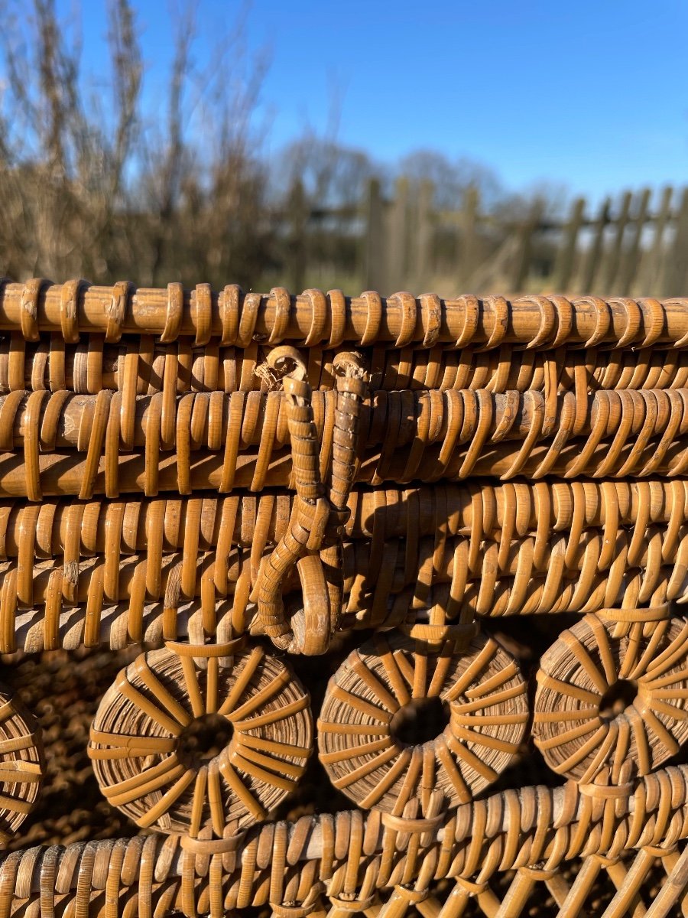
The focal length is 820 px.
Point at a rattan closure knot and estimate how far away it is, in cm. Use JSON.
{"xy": [312, 509], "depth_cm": 24.6}
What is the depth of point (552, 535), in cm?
29.8
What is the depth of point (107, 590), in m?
0.27
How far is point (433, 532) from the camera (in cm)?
28.8
